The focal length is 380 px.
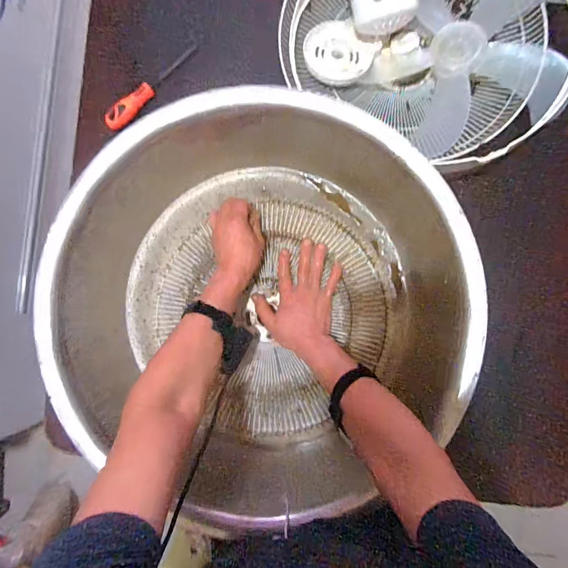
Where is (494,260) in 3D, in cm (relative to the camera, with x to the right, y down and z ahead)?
(43.6, -5.0, 79.4)

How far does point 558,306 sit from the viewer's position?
70.0cm

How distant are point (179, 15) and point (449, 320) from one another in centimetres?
73.8

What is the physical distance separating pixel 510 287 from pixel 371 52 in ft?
1.710

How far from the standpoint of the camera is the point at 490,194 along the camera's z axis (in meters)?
0.793

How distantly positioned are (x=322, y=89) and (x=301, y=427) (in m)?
0.588

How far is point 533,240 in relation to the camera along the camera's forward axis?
29.09 inches

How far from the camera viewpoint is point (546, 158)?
71.4 cm

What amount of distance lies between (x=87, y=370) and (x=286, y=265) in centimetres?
34.3

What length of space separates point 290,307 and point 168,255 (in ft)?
0.807

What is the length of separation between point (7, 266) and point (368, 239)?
1021mm

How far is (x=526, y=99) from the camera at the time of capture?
621 millimetres

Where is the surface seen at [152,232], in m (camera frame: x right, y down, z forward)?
(-0.235, -0.093, 0.688)

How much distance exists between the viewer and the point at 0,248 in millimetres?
1058

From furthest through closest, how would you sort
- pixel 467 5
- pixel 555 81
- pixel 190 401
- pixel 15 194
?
1. pixel 15 194
2. pixel 467 5
3. pixel 555 81
4. pixel 190 401

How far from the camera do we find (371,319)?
646 millimetres

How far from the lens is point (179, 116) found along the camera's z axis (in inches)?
21.77

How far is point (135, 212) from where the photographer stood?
63.9 cm

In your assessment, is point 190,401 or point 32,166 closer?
point 190,401

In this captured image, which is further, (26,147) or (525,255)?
(26,147)

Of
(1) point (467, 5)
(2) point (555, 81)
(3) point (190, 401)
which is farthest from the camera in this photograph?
(1) point (467, 5)

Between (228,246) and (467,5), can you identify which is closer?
(228,246)

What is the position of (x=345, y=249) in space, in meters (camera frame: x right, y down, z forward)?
(0.106, -0.058, 0.660)
